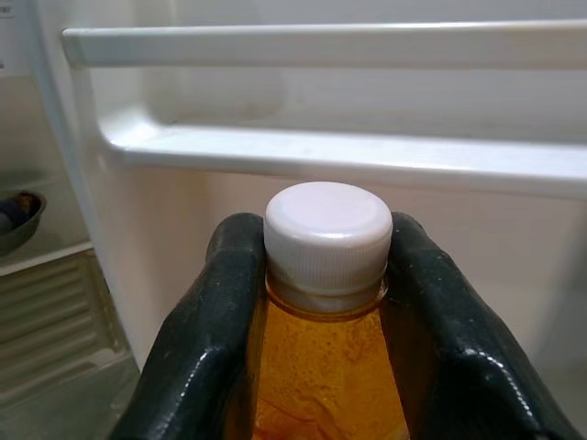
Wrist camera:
The true width of the white cap is 2.6 cm.
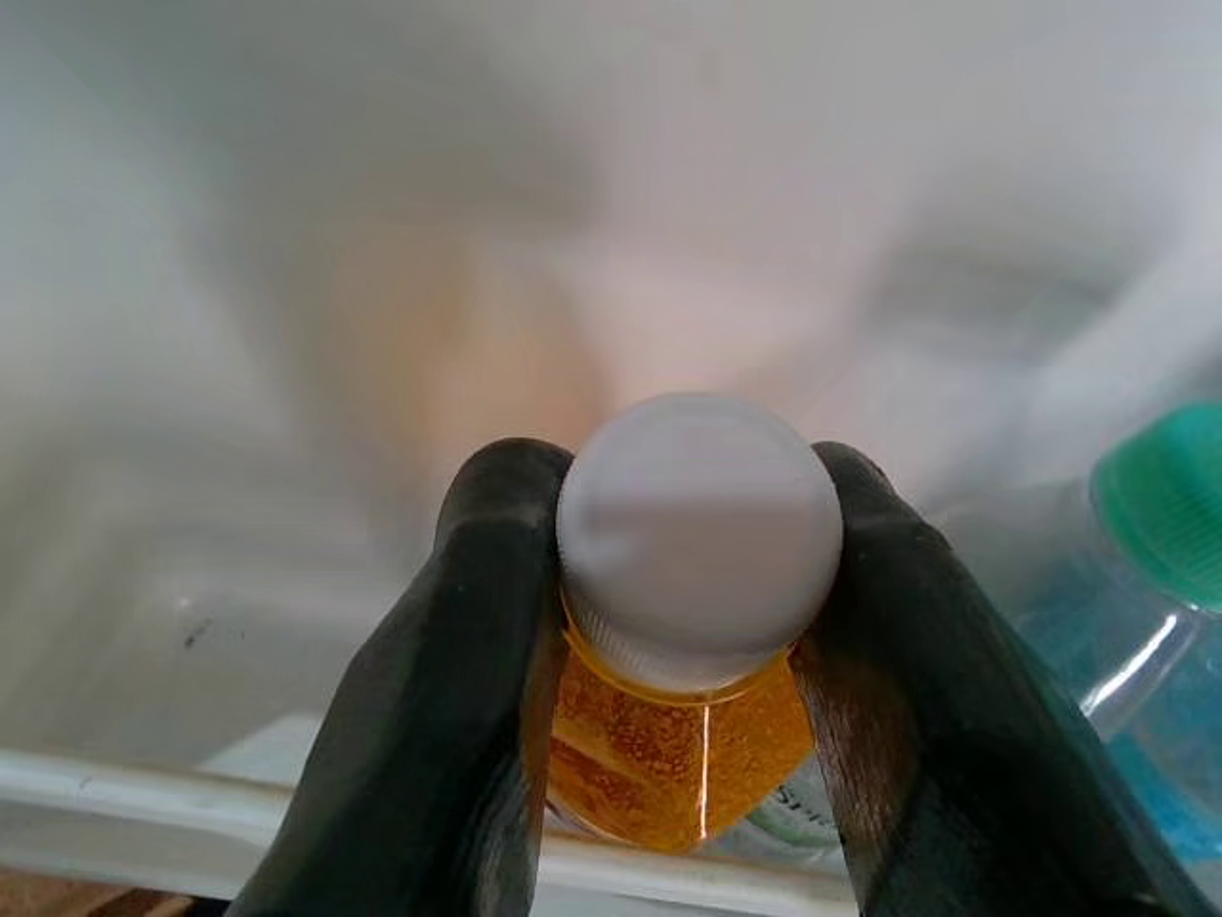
The true width of the orange-filled bottle is 2.3 cm.
